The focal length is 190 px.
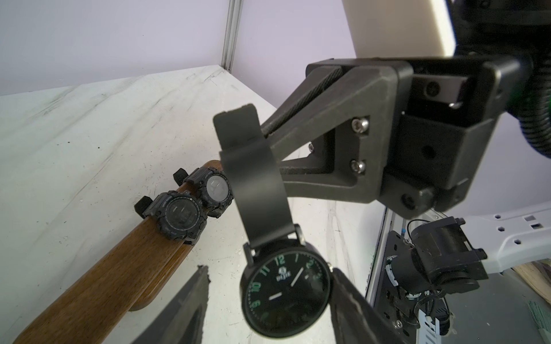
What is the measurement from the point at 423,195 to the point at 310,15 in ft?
2.037

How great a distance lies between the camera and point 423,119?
0.085 metres

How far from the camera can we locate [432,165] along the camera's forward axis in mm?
87

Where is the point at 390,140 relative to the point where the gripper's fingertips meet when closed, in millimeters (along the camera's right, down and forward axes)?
(59, -64, 1)

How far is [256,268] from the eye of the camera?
0.074 metres

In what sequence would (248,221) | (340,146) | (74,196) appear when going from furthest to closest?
(74,196) > (340,146) > (248,221)

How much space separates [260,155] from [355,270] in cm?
37.8

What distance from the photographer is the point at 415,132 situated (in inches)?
3.51

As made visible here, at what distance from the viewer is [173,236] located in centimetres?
21.0

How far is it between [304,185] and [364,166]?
32mm

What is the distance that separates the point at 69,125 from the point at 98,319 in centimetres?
35.9

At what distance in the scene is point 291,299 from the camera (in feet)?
0.263

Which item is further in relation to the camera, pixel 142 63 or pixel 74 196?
pixel 142 63

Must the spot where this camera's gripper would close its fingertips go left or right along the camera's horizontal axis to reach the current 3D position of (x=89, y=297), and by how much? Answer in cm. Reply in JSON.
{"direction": "left", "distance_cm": 15.5}

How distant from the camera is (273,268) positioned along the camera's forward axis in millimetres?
76

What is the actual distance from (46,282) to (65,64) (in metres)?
0.421

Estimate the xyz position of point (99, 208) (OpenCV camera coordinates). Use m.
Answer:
(-0.257, 0.054, 0.290)

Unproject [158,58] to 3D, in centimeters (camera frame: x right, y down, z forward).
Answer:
(-32.3, -30.0, 55.6)

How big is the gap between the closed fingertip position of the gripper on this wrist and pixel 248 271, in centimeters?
2.5

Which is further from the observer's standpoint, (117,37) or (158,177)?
(117,37)

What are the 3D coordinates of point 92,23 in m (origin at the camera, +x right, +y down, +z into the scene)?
(-0.377, -0.289, 0.408)

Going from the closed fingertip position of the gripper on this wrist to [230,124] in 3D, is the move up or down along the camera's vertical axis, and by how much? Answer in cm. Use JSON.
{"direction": "up", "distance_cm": 6.9}

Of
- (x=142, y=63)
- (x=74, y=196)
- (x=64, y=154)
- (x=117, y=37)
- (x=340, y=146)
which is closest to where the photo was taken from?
(x=340, y=146)

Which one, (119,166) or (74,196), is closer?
(74,196)

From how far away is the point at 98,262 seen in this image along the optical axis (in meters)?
0.179

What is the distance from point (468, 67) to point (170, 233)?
25.0 cm

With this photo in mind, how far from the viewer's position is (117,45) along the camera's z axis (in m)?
0.463
